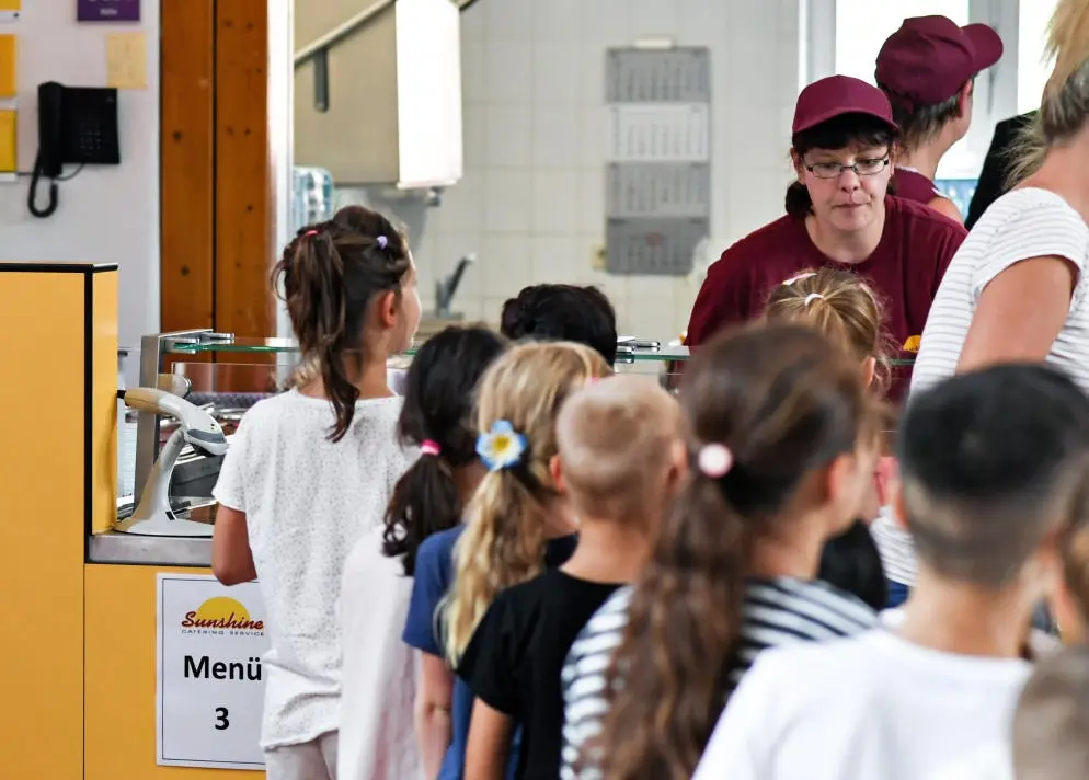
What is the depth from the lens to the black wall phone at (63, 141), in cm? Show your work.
Edge pixels: (57, 82), (44, 218)
True size parallel to the image plane ≈ 38.1 cm
Size in pixels = √((57 - 44)² + (218 - 82)²) = 137 px
Focal length ≈ 3040 px
Depth = focal length × true size / size in pixels = 3040 × 38.1 / 137 = 845.4 cm
